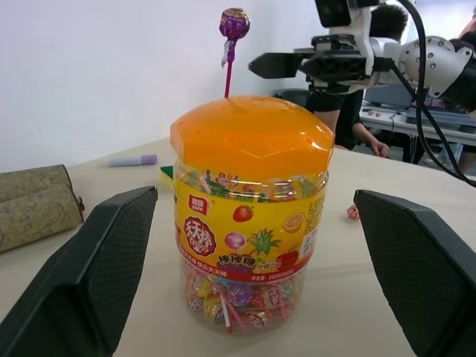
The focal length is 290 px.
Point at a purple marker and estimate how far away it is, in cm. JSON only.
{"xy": [133, 159], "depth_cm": 58.5}
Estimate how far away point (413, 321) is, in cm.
7.0
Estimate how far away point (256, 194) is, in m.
0.181
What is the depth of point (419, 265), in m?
0.069
